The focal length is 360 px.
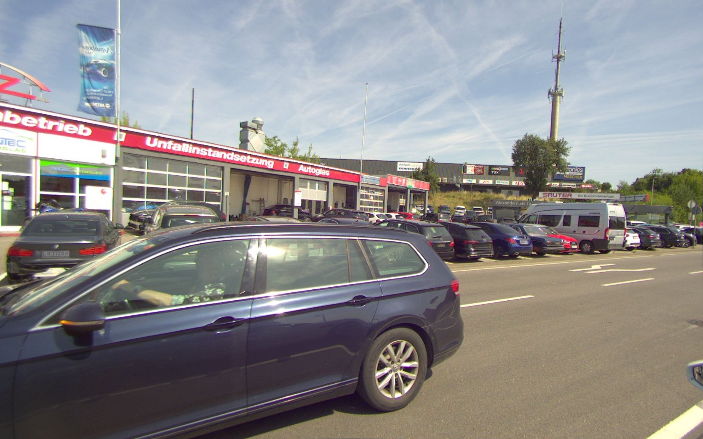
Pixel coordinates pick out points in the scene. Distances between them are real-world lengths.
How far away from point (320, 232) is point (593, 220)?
67.8ft

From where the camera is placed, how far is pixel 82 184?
15046mm

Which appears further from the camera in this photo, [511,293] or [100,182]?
[100,182]

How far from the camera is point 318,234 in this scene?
2.80 m

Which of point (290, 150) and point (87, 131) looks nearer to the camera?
point (87, 131)

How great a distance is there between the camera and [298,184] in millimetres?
30405

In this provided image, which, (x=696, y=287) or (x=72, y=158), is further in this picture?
(x=72, y=158)

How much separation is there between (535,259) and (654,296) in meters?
7.06

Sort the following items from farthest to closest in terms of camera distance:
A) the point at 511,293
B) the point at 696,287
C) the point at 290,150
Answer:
the point at 290,150
the point at 696,287
the point at 511,293

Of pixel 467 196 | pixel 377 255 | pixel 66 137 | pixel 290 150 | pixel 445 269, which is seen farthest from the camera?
pixel 467 196

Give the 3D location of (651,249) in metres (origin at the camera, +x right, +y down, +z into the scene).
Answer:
(17.16, 1.51, 20.77)

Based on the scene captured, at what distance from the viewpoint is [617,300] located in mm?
7015

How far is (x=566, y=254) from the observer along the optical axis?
1591cm

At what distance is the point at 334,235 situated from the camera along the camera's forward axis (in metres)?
2.85

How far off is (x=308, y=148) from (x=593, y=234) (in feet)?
144

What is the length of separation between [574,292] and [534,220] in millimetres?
15192

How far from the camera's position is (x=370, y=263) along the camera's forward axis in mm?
4356

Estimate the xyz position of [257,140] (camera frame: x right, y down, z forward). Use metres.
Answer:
(-10.24, -8.38, 38.33)

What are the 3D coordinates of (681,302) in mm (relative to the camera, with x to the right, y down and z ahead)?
(6339, 1500, 6973)

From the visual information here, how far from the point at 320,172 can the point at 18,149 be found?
17.2m

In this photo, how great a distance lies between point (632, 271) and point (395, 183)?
2666 centimetres

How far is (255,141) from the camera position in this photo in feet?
125

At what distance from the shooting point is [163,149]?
59.5 ft
